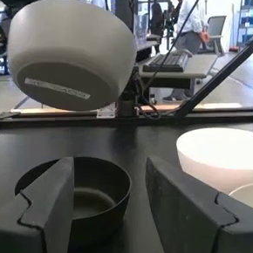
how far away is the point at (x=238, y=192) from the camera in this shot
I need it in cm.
Approximately 37.1 cm
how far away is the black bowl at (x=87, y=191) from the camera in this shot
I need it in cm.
Approximately 45.9 cm
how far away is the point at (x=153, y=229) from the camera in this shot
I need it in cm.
Approximately 38.9 cm
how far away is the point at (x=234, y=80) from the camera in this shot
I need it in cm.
Approximately 374.8 cm
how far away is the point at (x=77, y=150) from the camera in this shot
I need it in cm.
Approximately 62.2 cm
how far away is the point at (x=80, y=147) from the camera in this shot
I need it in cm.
Approximately 63.2 cm
